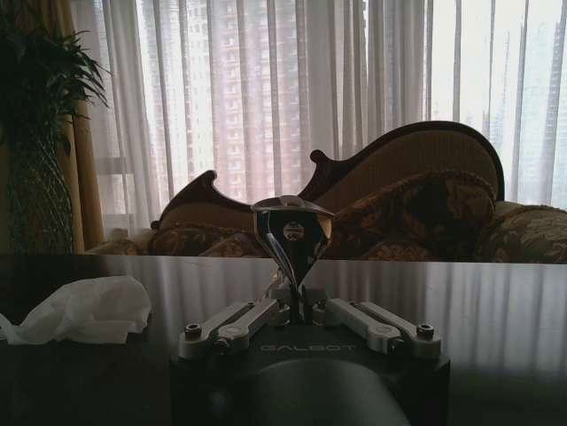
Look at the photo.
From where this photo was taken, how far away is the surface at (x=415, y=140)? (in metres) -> 1.52
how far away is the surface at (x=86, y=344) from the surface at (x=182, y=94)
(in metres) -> 2.33
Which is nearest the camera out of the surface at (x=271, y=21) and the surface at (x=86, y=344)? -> surface at (x=86, y=344)
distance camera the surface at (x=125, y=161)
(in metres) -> 2.52
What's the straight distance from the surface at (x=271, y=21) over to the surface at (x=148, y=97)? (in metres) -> 0.97
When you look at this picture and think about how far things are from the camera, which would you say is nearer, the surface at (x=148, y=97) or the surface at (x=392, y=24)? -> surface at (x=392, y=24)
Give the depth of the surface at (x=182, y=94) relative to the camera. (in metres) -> 2.33
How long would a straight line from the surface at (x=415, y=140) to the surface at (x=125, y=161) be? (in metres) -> 1.99
